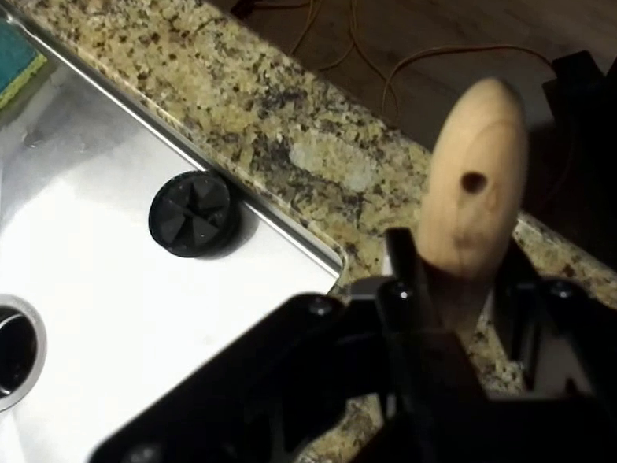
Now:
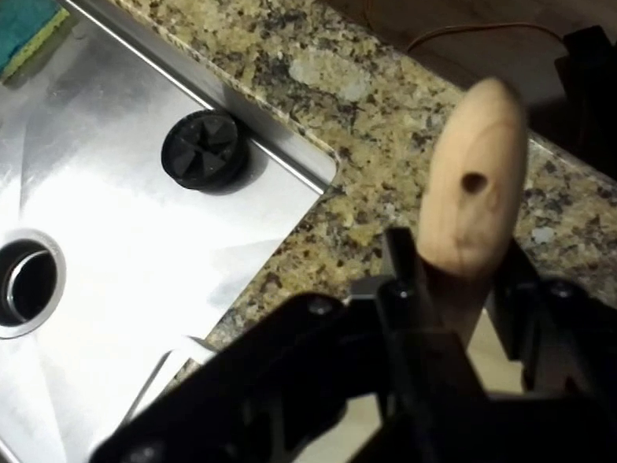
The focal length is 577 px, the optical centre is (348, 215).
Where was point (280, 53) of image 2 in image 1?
[279, 136]
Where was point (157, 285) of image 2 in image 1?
[145, 356]
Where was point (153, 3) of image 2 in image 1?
[141, 75]
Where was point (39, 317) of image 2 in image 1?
[19, 391]
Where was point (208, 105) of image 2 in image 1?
[197, 165]
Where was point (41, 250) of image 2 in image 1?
[16, 315]
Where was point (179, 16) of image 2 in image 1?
[169, 90]
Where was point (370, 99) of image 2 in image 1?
[376, 190]
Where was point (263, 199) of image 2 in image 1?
[256, 265]
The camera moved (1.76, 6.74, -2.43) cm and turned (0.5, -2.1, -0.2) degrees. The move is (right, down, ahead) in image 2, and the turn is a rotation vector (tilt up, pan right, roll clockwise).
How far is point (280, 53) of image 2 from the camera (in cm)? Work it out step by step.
In image 1: (279, 136)
Lens distortion: small
With the camera's turn undone = (279, 136) rotated by (-0.5, 2.1, 0.2) degrees = (301, 141)
Parallax in y = 141 − 53 = 88 px
Pixels from centre = 141 − 215 = -74 px
Depth = (focal length × move down − pixels from centre × move ahead) ÷ parallax = (577 × 6.74 − (-74) × (-2.43)) ÷ 88 = (3888.98 − 179.82) ÷ 88 = 3709.16 ÷ 88 = 42.1 cm
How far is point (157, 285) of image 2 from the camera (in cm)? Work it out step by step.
In image 1: (145, 356)
Lens distortion: small
With the camera's turn undone = (145, 356) rotated by (-0.5, 2.1, 0.2) degrees = (168, 359)
Parallax in y = 359 − 285 = 74 px
Pixels from centre = 359 − 215 = 144 px
Depth = (focal length × move down − pixels from centre × move ahead) ÷ parallax = (577 × 6.74 − 144 × (-2.43)) ÷ 74 = (3888.98 − (-349.92)) ÷ 74 = 4238.9 ÷ 74 = 57.3 cm
